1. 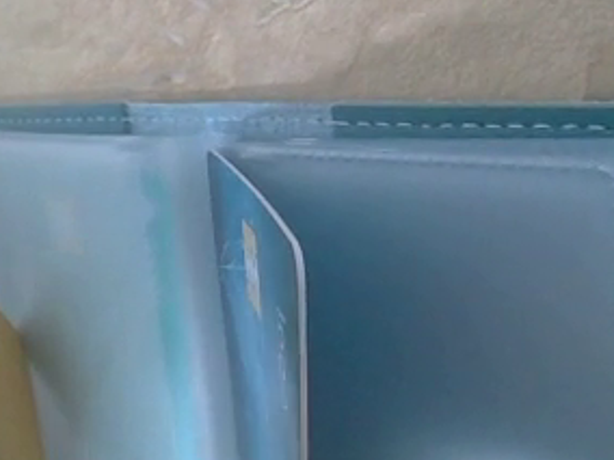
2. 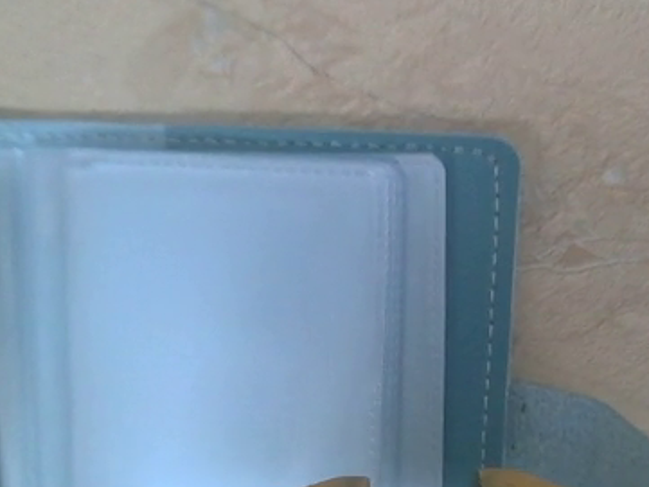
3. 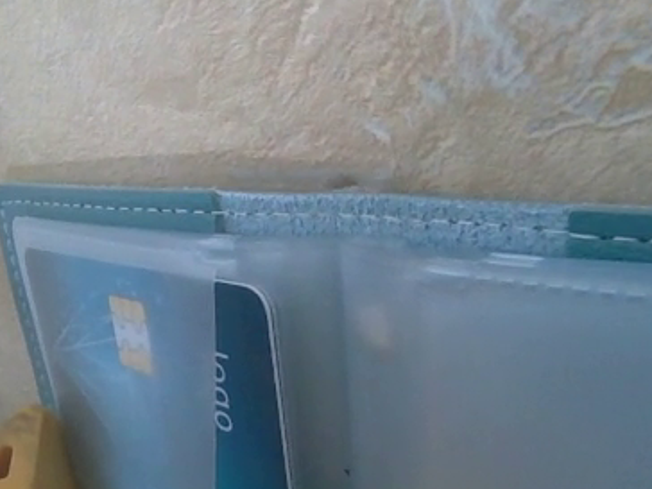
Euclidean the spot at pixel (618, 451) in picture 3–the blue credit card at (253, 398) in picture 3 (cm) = 4
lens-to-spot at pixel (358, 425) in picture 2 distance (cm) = 12
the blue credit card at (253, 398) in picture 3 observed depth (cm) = 9
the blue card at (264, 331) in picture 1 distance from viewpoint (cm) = 13
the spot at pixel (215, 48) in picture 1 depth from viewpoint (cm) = 13
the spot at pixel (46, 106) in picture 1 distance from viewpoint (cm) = 16
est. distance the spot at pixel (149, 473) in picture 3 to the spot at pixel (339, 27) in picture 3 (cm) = 8
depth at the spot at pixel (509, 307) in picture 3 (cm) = 7
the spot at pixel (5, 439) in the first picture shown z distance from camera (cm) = 14
